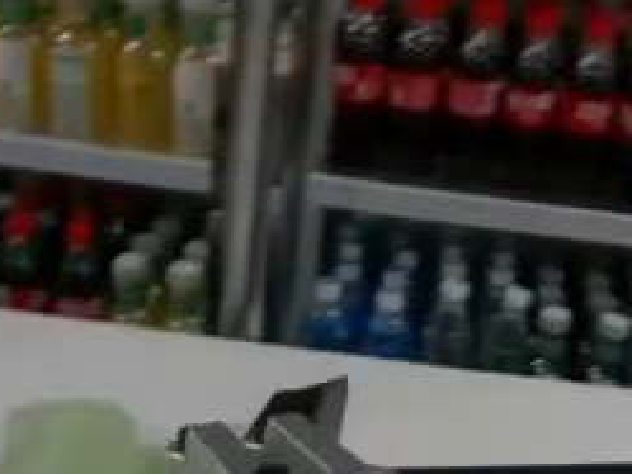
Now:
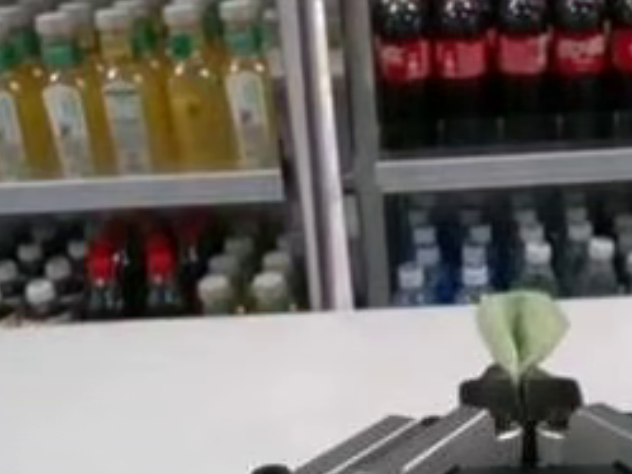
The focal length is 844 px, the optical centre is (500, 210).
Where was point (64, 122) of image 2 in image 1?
[6, 77]
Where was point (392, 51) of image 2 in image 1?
[344, 70]
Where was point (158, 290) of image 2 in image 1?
[73, 259]
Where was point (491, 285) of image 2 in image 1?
[404, 313]
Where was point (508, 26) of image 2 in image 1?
[462, 67]
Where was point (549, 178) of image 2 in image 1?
[486, 222]
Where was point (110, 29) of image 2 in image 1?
out of view
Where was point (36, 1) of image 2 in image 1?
out of view
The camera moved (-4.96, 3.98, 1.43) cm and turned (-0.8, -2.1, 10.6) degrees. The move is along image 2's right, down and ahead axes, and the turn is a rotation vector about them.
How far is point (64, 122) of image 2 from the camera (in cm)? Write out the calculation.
Same point in image 1: (6, 77)
Lens distortion: small
Corrected for the turn = (6, 77) rotated by (0.8, 2.1, -10.6) degrees = (29, 156)
Parallax in x = 29 - 64 = -35 px
Pixels from centre = 29 - 500 = -471 px
Depth = (focal length * move right - pixels from centre * move ahead) / parallax = (844 * (-4.96) - (-471) * 1.43) / (-35) = (-4186.24 - (-673.53)) / (-35) = -3512.71 / (-35) = 100.4 cm
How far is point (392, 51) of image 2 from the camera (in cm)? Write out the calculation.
Same point in image 1: (344, 70)
Lens distortion: small
Corrected for the turn = (344, 70) rotated by (0.8, 2.1, -10.6) degrees = (351, 87)
Parallax in x = 351 - 392 = -41 px
Pixels from centre = 351 - 500 = -149 px
Depth = (focal length * move right - pixels from centre * move ahead) / parallax = (844 * (-4.96) - (-149) * 1.43) / (-41) = (-4186.24 - (-213.07)) / (-41) = -3973.17 / (-41) = 96.9 cm
